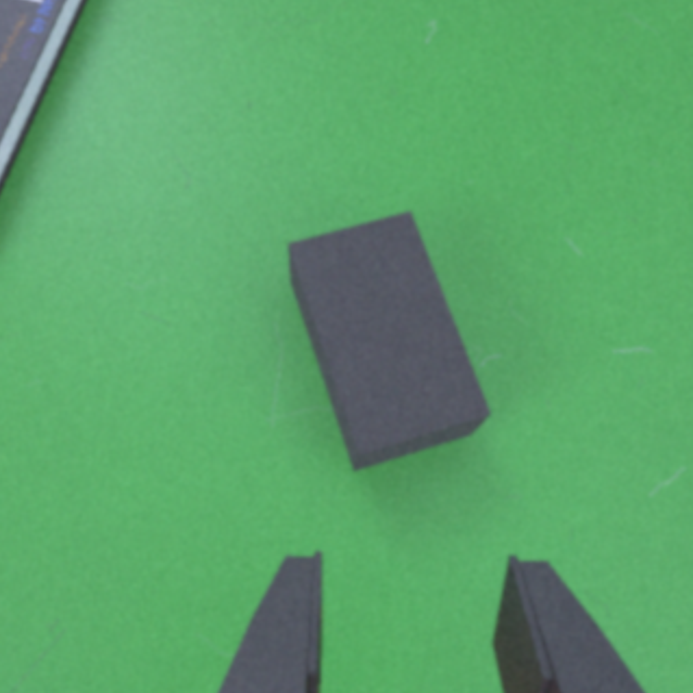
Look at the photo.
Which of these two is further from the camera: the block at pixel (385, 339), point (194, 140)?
point (194, 140)
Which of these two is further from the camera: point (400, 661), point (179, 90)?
point (179, 90)
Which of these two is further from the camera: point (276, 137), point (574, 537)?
point (276, 137)
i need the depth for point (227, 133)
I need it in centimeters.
around 22.7 cm
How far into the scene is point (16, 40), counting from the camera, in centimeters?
around 22.3 cm
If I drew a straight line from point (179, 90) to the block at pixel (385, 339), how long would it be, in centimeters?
around 11.8 cm
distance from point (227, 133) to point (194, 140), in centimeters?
around 1.1 cm
